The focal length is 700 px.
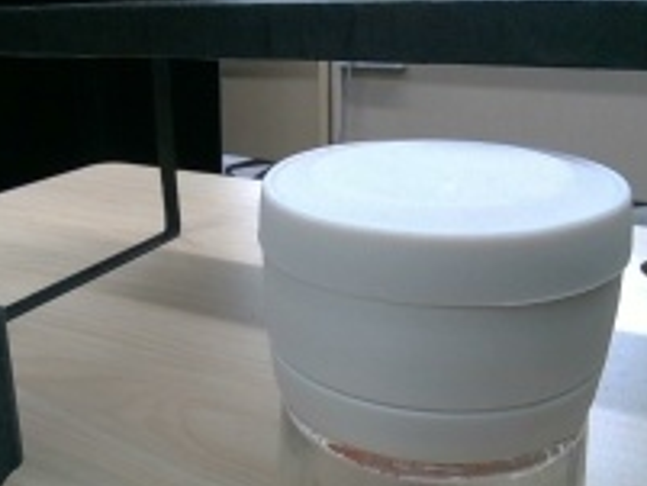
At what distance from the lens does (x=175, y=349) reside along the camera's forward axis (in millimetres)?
355

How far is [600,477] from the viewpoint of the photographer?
26.4cm

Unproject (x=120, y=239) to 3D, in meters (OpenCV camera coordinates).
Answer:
(-0.151, -0.002, 0.516)

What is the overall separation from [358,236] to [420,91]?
176.6cm

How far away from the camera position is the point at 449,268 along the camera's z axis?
96 millimetres

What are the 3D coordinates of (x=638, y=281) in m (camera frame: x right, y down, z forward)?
(0.195, 0.025, 0.444)

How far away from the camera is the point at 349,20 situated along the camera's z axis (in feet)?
0.701

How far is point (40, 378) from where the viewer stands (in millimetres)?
326

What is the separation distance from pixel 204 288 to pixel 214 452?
166 millimetres

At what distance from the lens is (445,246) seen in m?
0.095

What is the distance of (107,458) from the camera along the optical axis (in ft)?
0.887

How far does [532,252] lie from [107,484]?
21.4 centimetres

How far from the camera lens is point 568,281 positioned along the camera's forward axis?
10.0 cm

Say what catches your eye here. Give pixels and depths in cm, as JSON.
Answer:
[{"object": "white-lid jar", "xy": [445, 281], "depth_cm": 9.6}]
